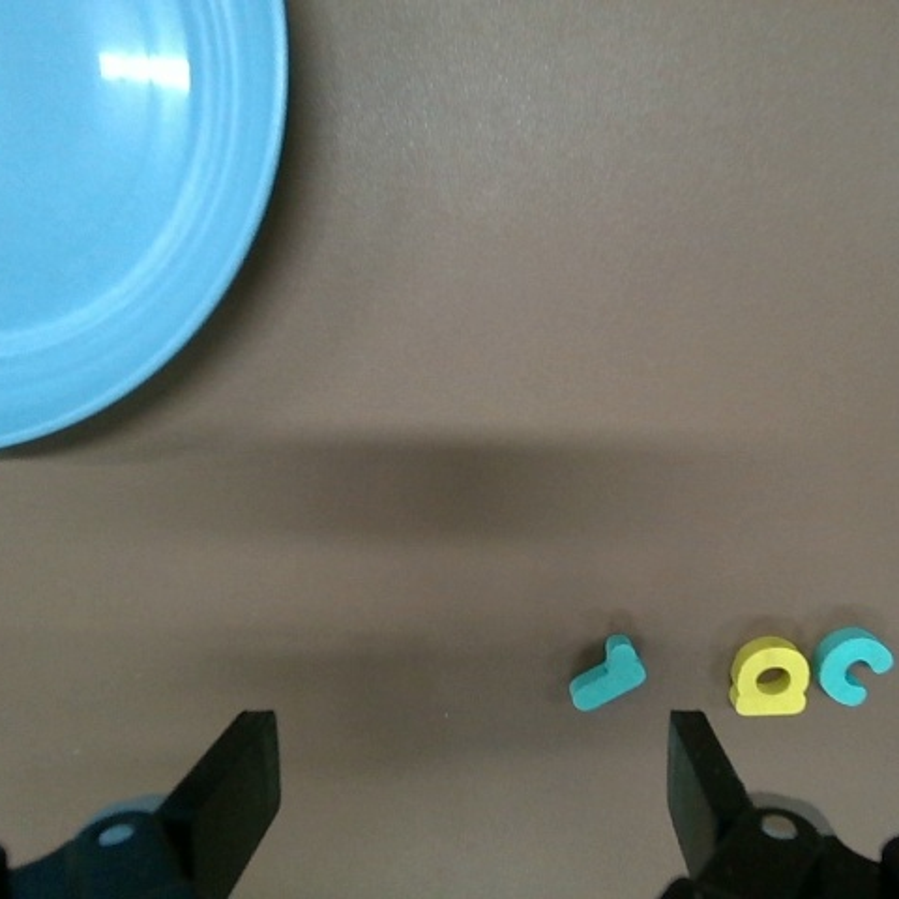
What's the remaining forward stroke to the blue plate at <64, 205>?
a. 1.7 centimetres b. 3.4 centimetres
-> b
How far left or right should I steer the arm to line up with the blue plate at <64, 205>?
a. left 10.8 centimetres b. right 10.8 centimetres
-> a
